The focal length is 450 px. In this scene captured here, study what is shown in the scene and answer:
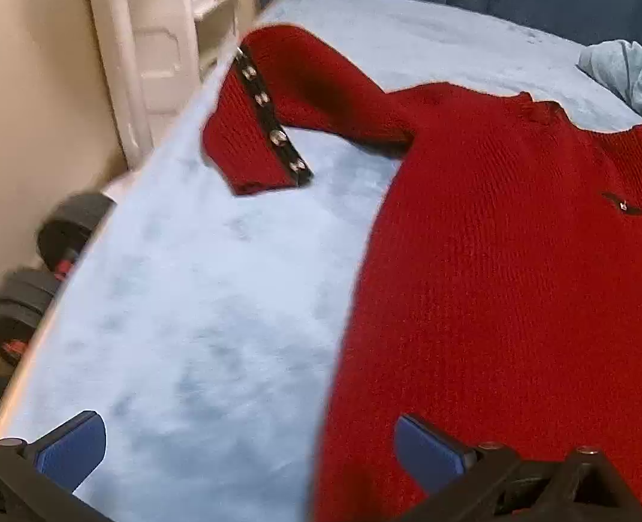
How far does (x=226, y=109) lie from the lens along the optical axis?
43.3cm

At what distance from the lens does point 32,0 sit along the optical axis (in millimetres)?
654

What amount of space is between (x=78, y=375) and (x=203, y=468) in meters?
0.102

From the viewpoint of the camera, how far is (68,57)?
834mm

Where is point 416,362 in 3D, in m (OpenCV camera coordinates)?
(0.056, 0.058, 0.250)

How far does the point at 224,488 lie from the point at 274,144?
0.315 meters

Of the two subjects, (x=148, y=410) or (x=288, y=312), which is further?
(x=288, y=312)

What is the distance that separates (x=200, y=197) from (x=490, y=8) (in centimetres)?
135.4

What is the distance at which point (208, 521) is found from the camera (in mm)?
185

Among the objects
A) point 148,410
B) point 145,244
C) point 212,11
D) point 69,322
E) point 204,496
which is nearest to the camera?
point 204,496

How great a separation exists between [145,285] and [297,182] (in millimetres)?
171

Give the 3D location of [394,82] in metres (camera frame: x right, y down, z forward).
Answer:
(0.121, -0.281, 0.657)

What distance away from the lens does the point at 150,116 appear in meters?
1.108

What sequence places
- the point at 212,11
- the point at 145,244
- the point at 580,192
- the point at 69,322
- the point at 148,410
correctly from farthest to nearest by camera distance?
the point at 212,11
the point at 580,192
the point at 145,244
the point at 69,322
the point at 148,410

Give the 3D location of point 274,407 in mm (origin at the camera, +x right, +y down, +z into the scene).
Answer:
(-25, 82, 238)

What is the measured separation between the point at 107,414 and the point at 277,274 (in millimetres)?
153

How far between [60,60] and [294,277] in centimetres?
88.2

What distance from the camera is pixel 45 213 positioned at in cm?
84.7

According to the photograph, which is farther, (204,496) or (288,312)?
(288,312)

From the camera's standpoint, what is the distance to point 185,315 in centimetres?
28.2

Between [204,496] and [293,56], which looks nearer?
[204,496]

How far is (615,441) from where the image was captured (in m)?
0.225

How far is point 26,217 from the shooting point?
0.776 meters
